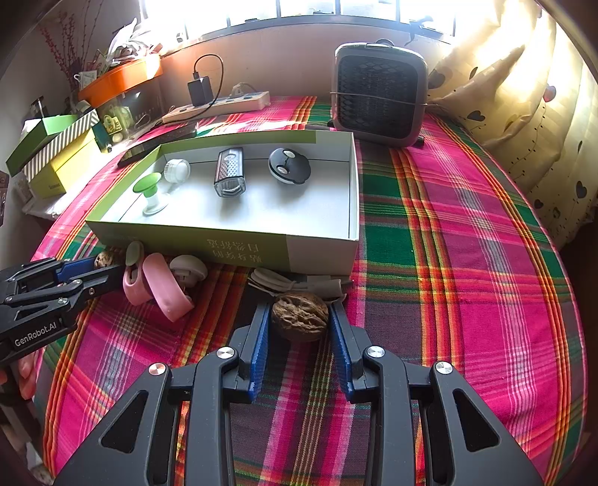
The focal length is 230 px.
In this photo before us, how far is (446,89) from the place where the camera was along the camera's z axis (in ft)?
1.044

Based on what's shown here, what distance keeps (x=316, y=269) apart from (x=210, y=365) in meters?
0.084

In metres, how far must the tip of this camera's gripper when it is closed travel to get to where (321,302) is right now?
0.019

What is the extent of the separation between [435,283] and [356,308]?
2.38 inches

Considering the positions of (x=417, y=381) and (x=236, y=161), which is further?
(x=236, y=161)

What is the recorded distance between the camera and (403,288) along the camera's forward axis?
0.136 m

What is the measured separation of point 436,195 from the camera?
0.643ft

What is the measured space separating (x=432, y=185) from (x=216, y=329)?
237 mm

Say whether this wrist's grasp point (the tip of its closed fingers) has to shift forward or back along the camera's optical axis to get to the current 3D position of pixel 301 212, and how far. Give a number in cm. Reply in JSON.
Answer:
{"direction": "forward", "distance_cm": 5.3}

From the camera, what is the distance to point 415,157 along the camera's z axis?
24.2 cm

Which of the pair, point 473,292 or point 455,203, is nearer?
point 473,292

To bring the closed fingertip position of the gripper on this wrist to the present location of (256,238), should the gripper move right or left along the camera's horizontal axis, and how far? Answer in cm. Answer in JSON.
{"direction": "left", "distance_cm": 2.3}

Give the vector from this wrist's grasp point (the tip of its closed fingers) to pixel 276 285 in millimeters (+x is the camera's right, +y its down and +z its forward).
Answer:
(-13, -16, 7)

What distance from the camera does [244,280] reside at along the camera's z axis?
0.148m

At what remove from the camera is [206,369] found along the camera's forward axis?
6.8cm

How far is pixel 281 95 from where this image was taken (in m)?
0.489

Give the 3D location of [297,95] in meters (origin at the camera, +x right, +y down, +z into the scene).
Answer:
(0.001, -0.389, 0.482)

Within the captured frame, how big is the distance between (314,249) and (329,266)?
16mm

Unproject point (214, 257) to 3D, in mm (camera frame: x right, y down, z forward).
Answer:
(-56, 5, 149)

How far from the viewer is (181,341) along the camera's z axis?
0.399 feet

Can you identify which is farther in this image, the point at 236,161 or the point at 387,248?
the point at 236,161

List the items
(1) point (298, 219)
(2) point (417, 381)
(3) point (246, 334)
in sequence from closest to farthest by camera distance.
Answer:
(2) point (417, 381) < (3) point (246, 334) < (1) point (298, 219)

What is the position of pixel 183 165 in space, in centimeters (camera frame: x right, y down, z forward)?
(-12.6, -9.5, 22.0)

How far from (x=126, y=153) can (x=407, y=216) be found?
48.0 centimetres

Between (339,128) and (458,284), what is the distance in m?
0.235

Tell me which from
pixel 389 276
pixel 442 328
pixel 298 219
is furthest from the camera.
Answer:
pixel 298 219

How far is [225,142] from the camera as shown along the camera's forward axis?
0.232 metres
